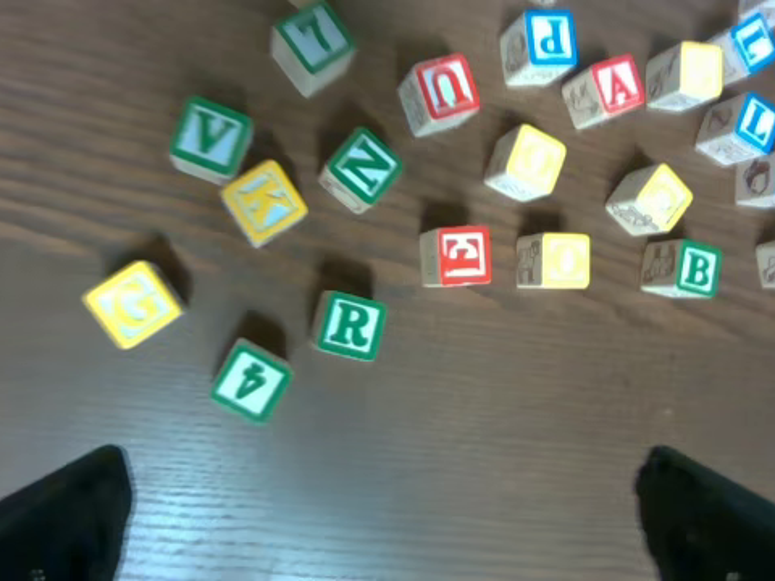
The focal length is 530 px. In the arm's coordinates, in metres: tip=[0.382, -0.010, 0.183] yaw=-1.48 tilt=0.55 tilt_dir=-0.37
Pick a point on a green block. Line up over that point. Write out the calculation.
Green block: pixel (255, 373)
Going straight down, the gripper lands at: (287, 372)
Gap right in the picture ≈ -0.015 m
Gap up in the picture ≈ -0.001 m
Picture right, in the arm's axes = (cos(yaw), sin(yaw)) = (cos(-1.48), sin(-1.48)) = (0.091, -0.996)
Picture up, in the arm's axes = (-sin(yaw), cos(yaw)) = (0.996, 0.091)
Move = gap right × picture right + gap up × picture up = -0.015 × (0.091, -0.996) + (-0.001) × (0.996, 0.091) = (-0.002, 0.015) m
Target = tip + move = (0.382, -0.010) + (-0.002, 0.015) = (0.380, 0.005) m
Distance to move = √((-0.002)² + 0.015²) = 0.015 m
Lined up to begin with (within 0.02 m)? 0.015 < 0.02, so yes
